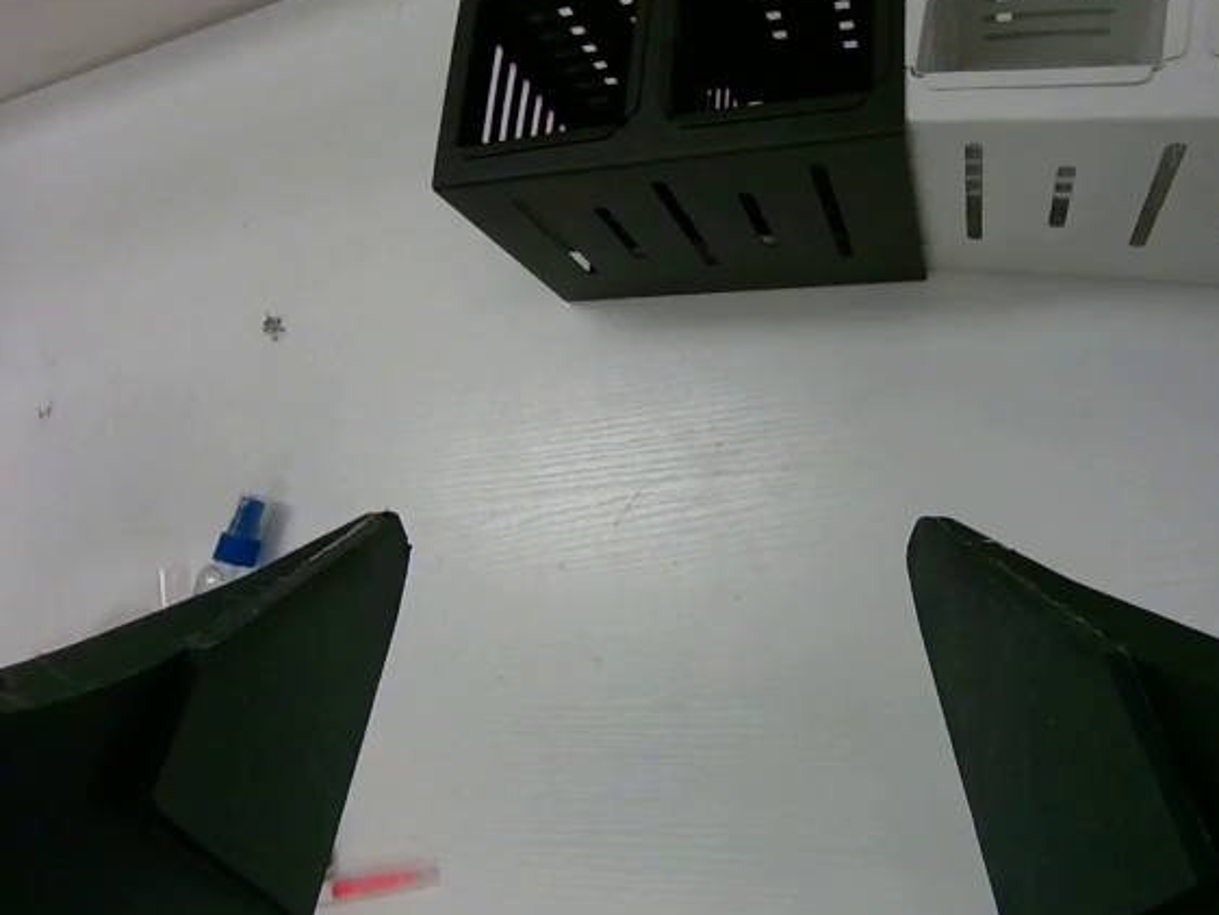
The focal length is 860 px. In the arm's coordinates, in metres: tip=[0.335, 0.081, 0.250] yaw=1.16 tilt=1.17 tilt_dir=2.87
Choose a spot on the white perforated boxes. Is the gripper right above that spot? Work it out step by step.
White perforated boxes: pixel (1094, 181)
Spot straight below the gripper: (850, 616)
Offset right in the image ≈ 0.108 m
Offset up in the image ≈ 0.143 m
Image right, in the arm's axes = (cos(yaw), sin(yaw)) = (cos(1.16), sin(1.16)) = (0.399, 0.917)
Image up, in the arm's axes = (-sin(yaw), cos(yaw)) = (-0.917, 0.399)
Move = offset right × image right + offset up × image up = 0.108 × (0.399, 0.917) + 0.143 × (-0.917, 0.399) = (-0.088, 0.156) m
New position = tip + move = (0.335, 0.081) + (-0.088, 0.156) = (0.247, 0.237) m
Length of the move = √((-0.088)² + 0.156²) = 0.179 m
Lined up (within 0.02 m)? 0.179 ≥ 0.02, so no
